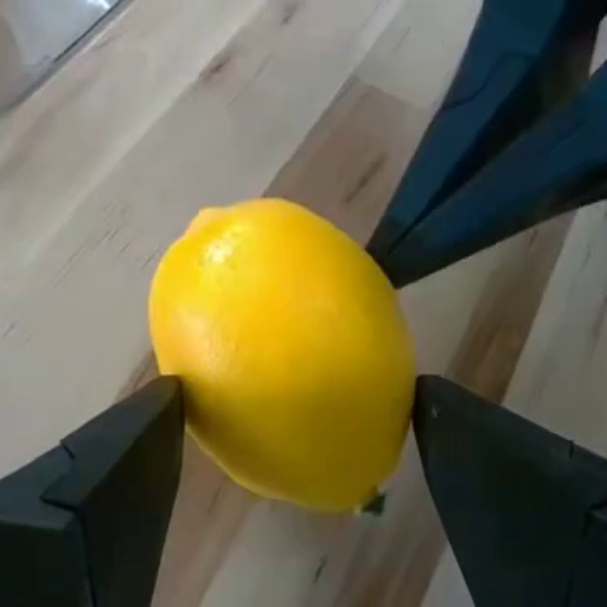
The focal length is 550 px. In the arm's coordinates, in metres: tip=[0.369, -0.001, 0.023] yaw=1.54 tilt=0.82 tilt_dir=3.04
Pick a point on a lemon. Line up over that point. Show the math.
Lemon: at (280, 338)
Where the gripper would land: (307, 403)
Gap right in the picture ≈ -0.007 m
Gap up in the picture ≈ 0.007 m
Picture right, in the arm's axes = (cos(yaw), sin(yaw)) = (cos(1.54), sin(1.54)) = (0.031, 1.000)
Picture up, in the arm's axes = (-sin(yaw), cos(yaw)) = (-1.000, 0.031)
Move = gap right × picture right + gap up × picture up = -0.007 × (0.031, 1.000) + 0.007 × (-1.000, 0.031) = (-0.007, -0.007) m
New position = tip + move = (0.369, -0.001) + (-0.007, -0.007) = (0.362, -0.008) m
Length of the move = √((-0.007)² + (-0.007)²) = 0.010 m
Lined up before moving (within 0.02 m)? 0.010 < 0.02, so yes
